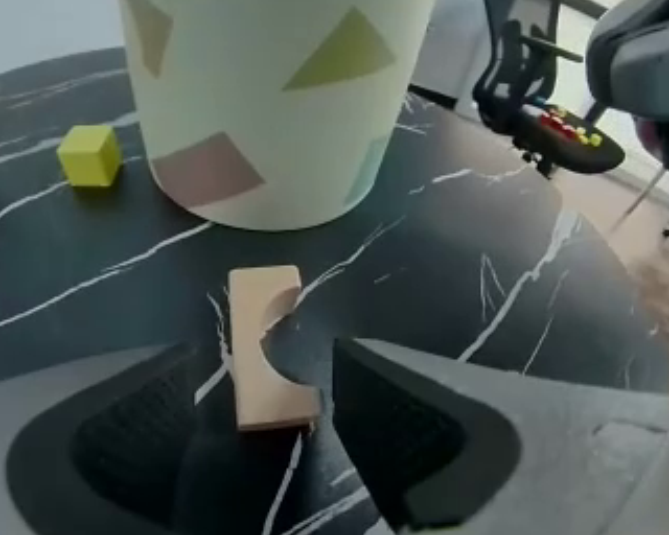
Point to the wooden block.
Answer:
(266,333)

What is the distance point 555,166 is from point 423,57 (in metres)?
1.02

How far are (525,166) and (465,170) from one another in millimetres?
88

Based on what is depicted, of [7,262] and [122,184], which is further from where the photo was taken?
[122,184]

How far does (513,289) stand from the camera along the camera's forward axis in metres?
0.20

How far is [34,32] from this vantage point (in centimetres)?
28.7

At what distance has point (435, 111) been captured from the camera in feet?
1.05

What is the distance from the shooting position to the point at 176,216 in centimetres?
17.4

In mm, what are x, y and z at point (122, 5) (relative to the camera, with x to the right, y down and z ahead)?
(-90, -110, 85)

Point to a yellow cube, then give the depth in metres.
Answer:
(88, 155), 0.150 metres

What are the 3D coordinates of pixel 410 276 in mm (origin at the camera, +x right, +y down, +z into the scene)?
(44, 6, 190)

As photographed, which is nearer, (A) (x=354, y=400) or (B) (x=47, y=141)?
(A) (x=354, y=400)

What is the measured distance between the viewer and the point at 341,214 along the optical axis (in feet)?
0.66

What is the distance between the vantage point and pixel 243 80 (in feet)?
0.34

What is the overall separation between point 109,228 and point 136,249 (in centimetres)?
2.5

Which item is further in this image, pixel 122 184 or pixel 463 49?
pixel 463 49

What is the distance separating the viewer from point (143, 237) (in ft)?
0.53

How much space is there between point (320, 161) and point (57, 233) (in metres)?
0.16

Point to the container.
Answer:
(285, 21)

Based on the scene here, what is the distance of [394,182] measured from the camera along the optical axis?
233 millimetres
